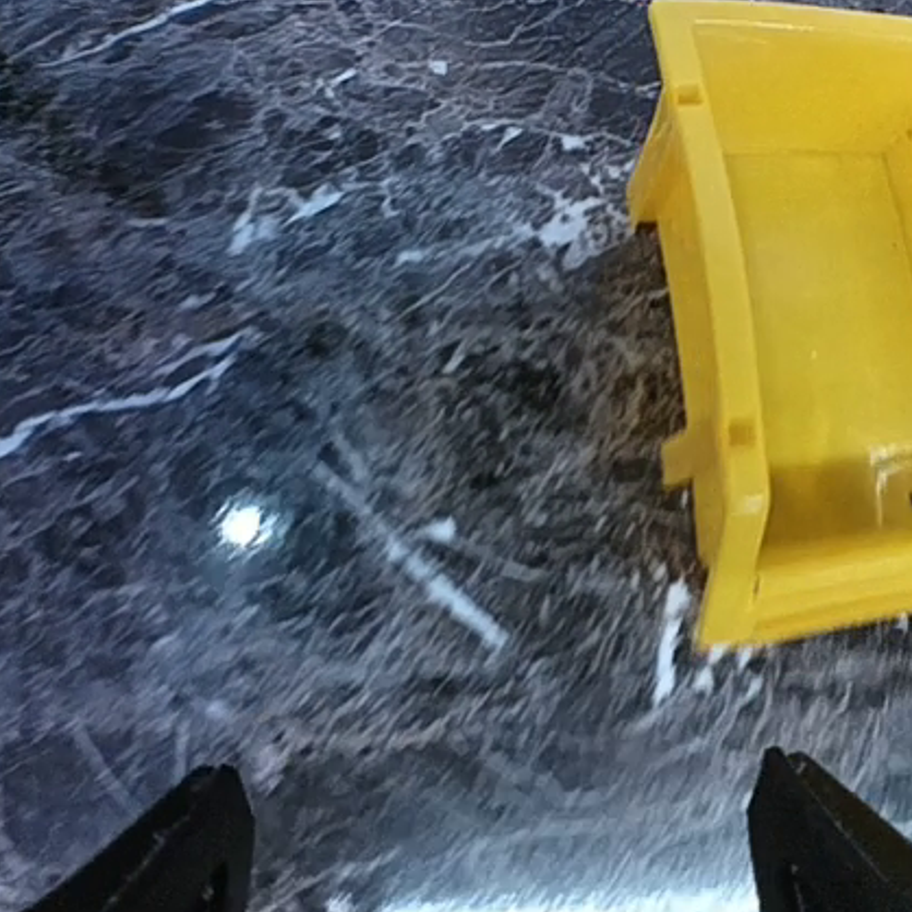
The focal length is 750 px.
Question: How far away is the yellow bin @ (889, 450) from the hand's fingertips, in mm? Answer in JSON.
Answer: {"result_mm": 204}

